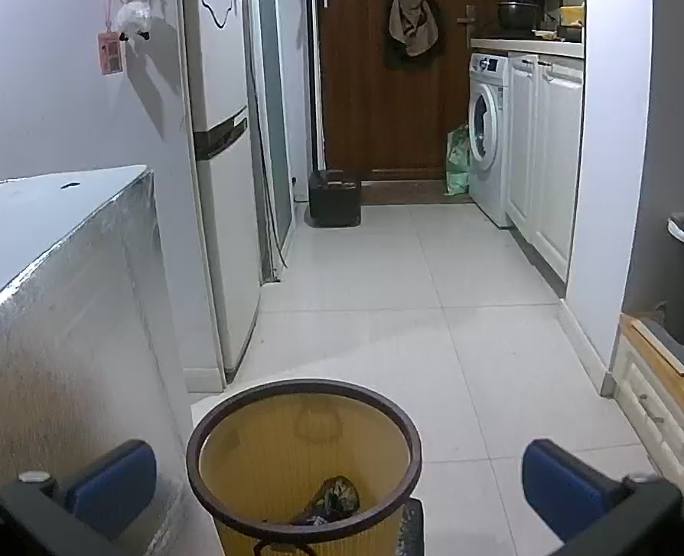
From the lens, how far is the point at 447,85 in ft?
10.49

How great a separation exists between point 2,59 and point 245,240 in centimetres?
93.1

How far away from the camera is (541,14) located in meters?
2.79

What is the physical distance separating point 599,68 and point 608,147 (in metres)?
0.23

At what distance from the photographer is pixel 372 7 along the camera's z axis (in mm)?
3025

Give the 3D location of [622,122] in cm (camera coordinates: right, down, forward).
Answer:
(70.9, -40.2, 128.6)

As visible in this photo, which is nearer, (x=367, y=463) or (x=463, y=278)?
(x=367, y=463)

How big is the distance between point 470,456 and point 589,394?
1.427 ft

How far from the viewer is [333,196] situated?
2758 mm

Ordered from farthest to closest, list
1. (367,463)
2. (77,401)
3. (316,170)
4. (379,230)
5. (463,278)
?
(316,170)
(379,230)
(463,278)
(367,463)
(77,401)

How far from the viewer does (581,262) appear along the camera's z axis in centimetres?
163.9

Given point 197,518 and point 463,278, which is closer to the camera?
point 197,518

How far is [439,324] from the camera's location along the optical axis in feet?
6.14

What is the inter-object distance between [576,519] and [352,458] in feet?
2.08

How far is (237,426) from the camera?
2.158 ft

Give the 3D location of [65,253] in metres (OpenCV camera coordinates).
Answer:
(-0.263, -0.026, 0.498)

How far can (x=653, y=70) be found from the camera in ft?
3.59

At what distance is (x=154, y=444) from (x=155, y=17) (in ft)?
3.15

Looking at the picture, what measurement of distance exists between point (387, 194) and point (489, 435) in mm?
2082

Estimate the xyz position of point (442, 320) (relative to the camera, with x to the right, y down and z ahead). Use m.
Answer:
(0.339, 0.142, 1.901)

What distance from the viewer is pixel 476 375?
1581 millimetres

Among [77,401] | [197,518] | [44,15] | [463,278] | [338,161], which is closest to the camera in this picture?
[77,401]
